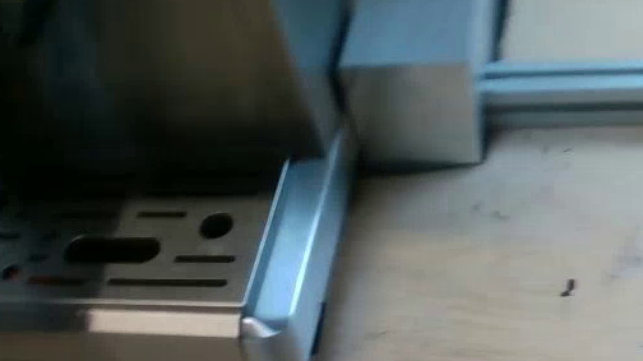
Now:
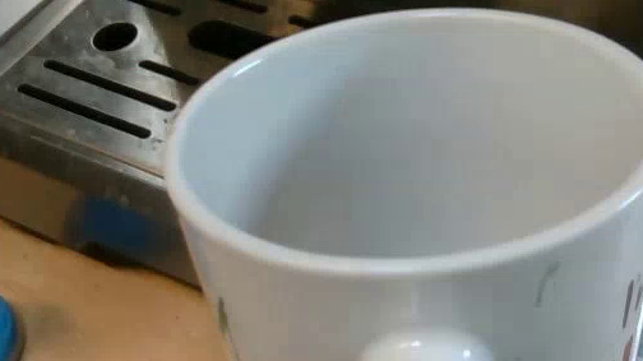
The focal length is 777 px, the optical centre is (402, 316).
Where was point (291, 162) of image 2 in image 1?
out of view
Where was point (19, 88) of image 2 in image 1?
out of view
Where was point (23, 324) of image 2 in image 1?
out of view
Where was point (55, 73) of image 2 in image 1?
out of view
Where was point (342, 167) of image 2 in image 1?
out of view
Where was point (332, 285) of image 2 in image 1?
out of view
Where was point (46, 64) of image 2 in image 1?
out of view
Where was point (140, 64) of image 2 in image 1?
out of view
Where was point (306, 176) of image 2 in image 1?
out of view
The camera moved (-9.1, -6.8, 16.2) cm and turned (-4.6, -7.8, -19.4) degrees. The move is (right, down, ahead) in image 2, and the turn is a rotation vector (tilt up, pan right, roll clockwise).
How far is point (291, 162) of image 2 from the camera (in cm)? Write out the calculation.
Match in image 1: out of view, so can't triangulate
Depth ≈ 16.1 cm
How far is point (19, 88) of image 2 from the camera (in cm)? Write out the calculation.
Match in image 1: out of view, so can't triangulate
Depth ≈ 32.3 cm
